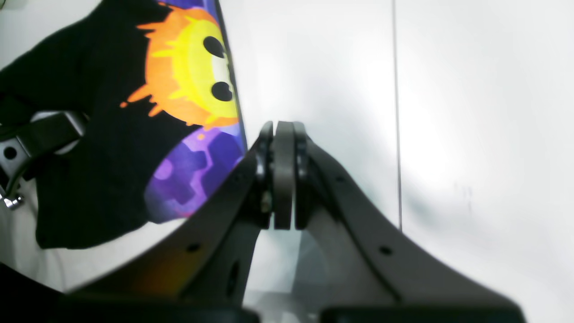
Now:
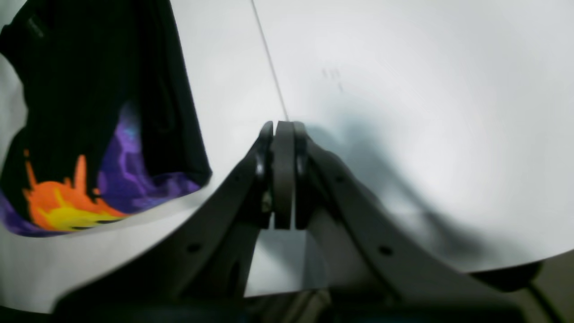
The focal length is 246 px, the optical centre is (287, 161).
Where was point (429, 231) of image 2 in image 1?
out of view
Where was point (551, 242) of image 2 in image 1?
out of view
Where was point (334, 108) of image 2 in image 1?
[453, 229]
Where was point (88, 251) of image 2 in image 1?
[132, 256]
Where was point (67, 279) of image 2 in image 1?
[101, 272]
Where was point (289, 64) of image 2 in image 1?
[416, 167]
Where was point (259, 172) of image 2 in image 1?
on the gripper
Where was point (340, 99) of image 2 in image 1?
[462, 223]
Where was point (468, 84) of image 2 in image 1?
out of view
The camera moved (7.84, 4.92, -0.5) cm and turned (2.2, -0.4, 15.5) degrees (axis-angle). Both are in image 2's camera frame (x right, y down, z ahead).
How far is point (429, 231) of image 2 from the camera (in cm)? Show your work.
Match in image 1: out of view, so can't triangulate
Depth ≈ 13.3 cm
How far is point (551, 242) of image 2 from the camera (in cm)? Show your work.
Match in image 1: out of view, so can't triangulate
Depth ≈ 11.6 cm
